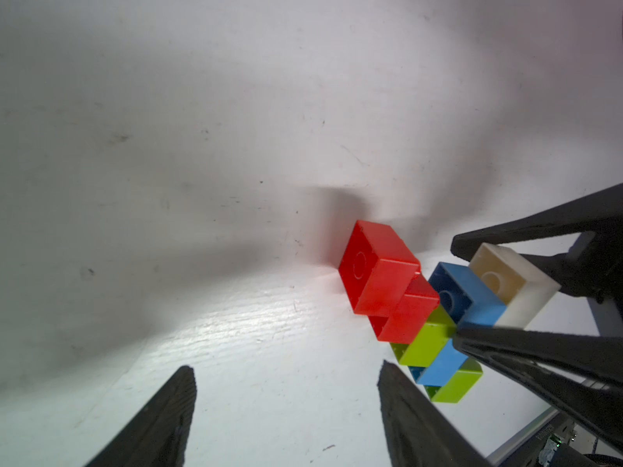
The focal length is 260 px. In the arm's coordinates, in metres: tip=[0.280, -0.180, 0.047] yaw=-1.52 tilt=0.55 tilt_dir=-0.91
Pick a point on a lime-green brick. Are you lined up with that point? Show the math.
Lime-green brick: at (419, 354)
Going straight down, the gripper lands at: (254, 328)
Gap right in the image ≈ 0.072 m
Gap up in the image ≈ -0.014 m
Image right, in the arm's axes = (cos(yaw), sin(yaw)) = (cos(-1.52), sin(-1.52)) = (0.051, -0.999)
Image up, in the arm's axes = (-sin(yaw), cos(yaw)) = (0.999, 0.051)
Move = gap right × image right + gap up × image up = 0.072 × (0.051, -0.999) + (-0.014) × (0.999, 0.051) = (-0.010, -0.073) m
New position = tip + move = (0.280, -0.180) + (-0.010, -0.073) = (0.270, -0.253) m
Distance to move = √((-0.010)² + (-0.073)²) = 0.074 m
Lined up (within 0.02 m)? 0.074 ≥ 0.02, so no
